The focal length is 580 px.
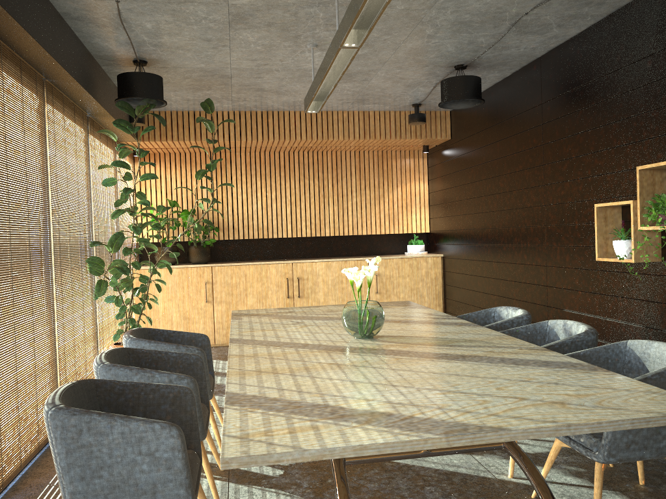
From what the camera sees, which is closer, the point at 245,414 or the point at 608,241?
the point at 245,414

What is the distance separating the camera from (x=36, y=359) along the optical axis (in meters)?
4.50

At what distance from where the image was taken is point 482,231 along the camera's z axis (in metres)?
7.87

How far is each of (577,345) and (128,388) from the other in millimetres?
2812

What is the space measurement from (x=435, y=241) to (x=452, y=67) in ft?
12.3

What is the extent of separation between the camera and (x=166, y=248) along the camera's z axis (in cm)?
887

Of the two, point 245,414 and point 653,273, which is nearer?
point 245,414

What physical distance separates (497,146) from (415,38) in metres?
2.34

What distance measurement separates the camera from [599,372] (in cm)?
273

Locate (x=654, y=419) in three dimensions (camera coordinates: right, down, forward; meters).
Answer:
(1.16, 0.61, 2.07)

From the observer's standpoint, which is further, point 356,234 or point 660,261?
point 356,234

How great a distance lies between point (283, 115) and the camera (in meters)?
8.44

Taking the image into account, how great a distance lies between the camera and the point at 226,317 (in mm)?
8874

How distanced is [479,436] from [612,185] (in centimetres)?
392

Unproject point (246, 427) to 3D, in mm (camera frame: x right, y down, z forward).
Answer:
(-317, 654, 2119)

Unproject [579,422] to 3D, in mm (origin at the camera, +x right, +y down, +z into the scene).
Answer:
(870, 612, 2038)

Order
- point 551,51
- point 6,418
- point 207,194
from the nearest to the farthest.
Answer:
point 6,418
point 551,51
point 207,194

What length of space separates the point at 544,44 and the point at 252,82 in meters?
3.28

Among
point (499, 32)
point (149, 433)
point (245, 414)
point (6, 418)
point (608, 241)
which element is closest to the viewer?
point (245, 414)

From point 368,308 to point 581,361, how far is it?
1340mm

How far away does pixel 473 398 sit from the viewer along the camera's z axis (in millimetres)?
2379

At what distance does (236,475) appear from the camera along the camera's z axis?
3.96 m

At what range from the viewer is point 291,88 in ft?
23.6
